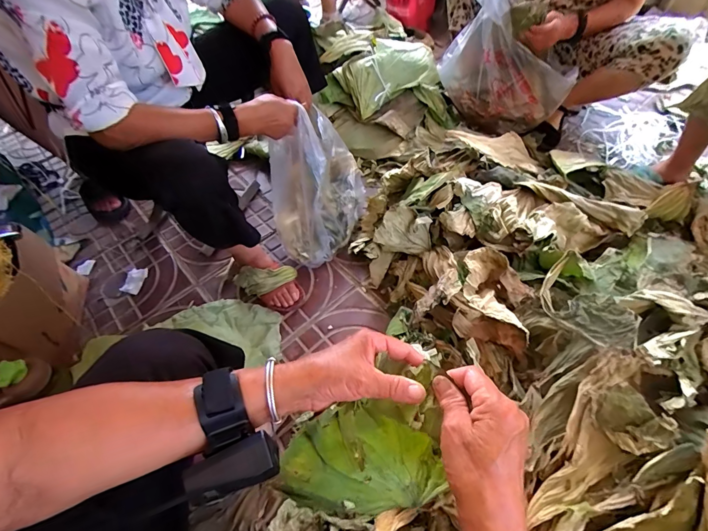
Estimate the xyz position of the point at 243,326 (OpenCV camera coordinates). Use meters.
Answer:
(-0.267, 0.146, 0.854)

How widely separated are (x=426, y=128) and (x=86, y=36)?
36.40 inches

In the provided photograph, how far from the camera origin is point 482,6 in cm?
99.0

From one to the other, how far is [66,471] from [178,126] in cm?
51.5

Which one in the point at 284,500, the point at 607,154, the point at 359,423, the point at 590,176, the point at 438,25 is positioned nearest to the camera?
the point at 359,423

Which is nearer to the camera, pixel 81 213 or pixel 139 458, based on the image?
pixel 139 458

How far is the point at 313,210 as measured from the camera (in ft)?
2.69

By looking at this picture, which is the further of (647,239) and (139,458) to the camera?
(647,239)

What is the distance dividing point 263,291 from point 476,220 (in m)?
0.53

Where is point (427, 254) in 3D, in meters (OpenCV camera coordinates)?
(0.172, -0.026, 0.830)

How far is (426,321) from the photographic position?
30.47 inches

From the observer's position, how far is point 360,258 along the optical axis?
0.94 m

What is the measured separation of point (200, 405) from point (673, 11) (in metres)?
2.05

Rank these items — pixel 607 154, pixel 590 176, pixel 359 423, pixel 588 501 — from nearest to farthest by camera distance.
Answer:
1. pixel 359 423
2. pixel 588 501
3. pixel 590 176
4. pixel 607 154

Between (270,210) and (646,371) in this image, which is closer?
(646,371)

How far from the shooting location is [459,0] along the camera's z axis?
3.503 ft

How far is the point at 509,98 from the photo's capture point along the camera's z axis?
3.537 ft

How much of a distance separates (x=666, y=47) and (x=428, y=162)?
61.5 cm

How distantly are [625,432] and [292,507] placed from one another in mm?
555

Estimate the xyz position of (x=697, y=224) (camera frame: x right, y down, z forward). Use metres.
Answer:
(0.865, -0.104, 0.893)

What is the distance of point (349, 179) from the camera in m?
0.96

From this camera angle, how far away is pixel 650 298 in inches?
23.36

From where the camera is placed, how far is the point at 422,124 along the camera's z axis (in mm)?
1156
